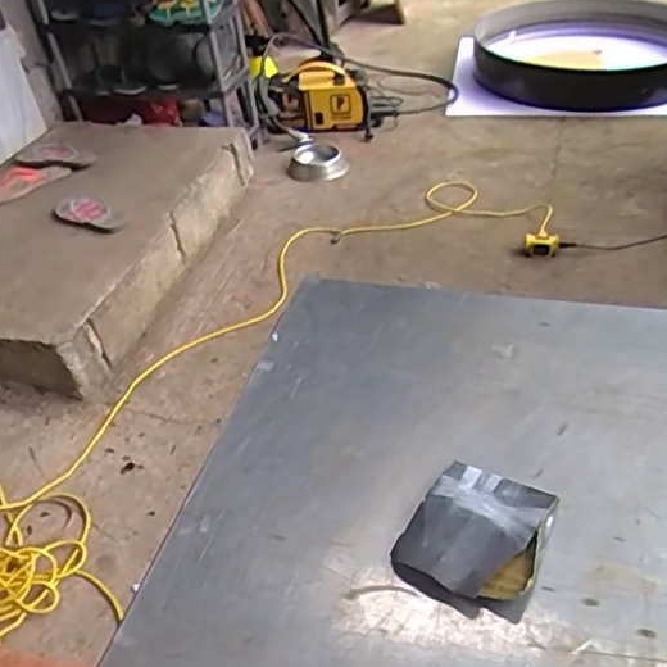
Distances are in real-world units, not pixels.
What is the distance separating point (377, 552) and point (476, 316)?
0.604 ft

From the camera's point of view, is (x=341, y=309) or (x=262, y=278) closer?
(x=341, y=309)

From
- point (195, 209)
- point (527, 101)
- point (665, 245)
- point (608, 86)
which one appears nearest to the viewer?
point (665, 245)

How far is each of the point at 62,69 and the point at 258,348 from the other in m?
1.448

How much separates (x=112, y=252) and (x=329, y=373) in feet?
4.654

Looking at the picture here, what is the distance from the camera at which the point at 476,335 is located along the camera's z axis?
0.446 meters

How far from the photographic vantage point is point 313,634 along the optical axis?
12.07 inches

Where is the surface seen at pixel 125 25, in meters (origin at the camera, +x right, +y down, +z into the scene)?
(-0.681, -1.009, 2.424)

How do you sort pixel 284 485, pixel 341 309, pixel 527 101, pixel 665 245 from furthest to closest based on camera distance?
pixel 527 101, pixel 665 245, pixel 341 309, pixel 284 485

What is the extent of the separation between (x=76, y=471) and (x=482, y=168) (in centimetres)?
152.9

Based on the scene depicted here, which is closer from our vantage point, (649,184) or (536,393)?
(536,393)

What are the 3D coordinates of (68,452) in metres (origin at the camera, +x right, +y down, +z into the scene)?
(-0.541, 0.243, 1.487)

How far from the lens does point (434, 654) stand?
0.963 ft

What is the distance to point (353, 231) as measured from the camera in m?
2.054

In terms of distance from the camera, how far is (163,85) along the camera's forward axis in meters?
2.395

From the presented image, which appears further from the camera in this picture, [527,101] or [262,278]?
[527,101]

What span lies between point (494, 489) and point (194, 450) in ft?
3.839

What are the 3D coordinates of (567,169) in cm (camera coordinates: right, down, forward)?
(70.6, -49.3, 215.5)

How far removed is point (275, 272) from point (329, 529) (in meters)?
1.661

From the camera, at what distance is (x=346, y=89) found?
8.768 ft

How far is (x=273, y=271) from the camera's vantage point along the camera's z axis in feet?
6.530

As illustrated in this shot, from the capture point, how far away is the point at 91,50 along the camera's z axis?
8.184ft

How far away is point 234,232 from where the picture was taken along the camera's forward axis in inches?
85.20
